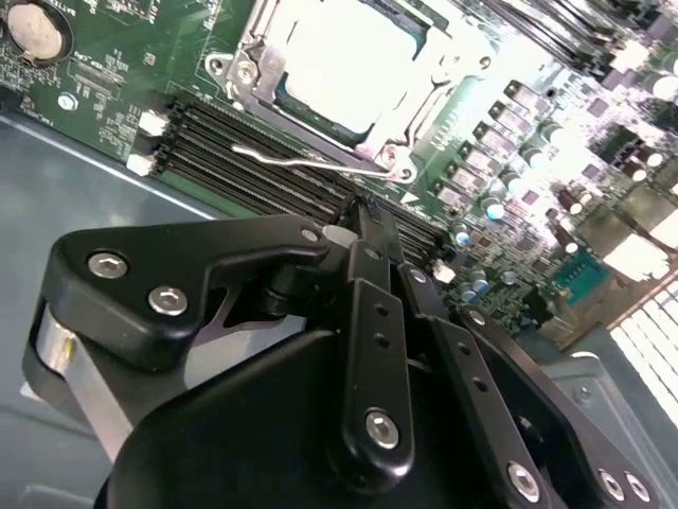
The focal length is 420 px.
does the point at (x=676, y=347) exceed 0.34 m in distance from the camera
No.
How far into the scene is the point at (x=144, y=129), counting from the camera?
17.4 cm.
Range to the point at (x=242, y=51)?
16.6 cm.
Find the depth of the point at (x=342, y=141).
18.8 cm.
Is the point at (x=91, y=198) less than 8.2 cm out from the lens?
No.
